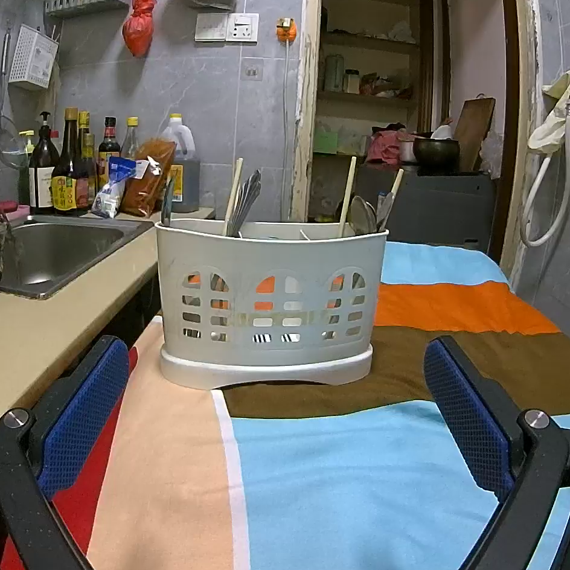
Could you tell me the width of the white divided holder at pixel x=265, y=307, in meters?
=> ~0.172 metres
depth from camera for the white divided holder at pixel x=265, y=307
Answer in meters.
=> ~0.270 metres
